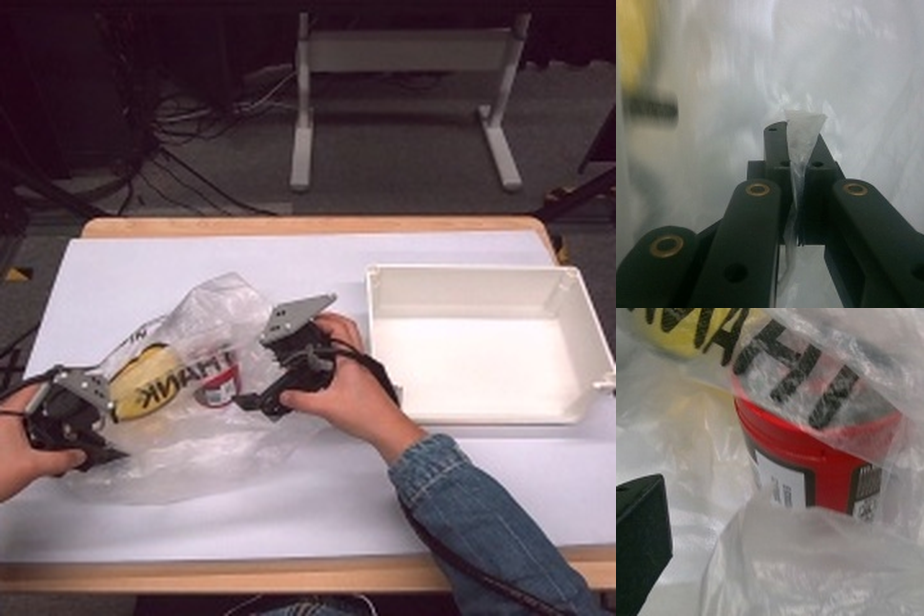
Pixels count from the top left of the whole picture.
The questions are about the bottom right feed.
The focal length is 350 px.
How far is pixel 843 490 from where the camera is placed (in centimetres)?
11.8

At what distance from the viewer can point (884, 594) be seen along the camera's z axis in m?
0.116

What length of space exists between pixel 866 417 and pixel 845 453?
0.041 feet

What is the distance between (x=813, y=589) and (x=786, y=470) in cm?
4.3

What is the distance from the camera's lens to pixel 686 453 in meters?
0.183

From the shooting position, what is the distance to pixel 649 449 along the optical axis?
0.187 meters

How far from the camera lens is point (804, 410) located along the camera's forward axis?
10.3 cm

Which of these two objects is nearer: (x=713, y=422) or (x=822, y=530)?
(x=822, y=530)

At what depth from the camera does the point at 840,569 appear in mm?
123

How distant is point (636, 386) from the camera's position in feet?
0.721

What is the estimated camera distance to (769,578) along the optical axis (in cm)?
12.7

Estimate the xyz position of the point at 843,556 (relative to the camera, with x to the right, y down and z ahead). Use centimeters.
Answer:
(2.7, 3.4, 12.5)

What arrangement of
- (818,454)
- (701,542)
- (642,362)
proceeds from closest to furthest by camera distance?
(818,454)
(701,542)
(642,362)

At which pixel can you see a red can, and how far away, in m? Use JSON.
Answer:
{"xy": [816, 461], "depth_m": 0.108}

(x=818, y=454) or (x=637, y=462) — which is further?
(x=637, y=462)

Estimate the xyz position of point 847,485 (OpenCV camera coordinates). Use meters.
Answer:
(0.026, 0.008, 0.115)

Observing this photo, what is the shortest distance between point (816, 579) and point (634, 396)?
15.4cm

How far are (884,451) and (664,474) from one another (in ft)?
0.378
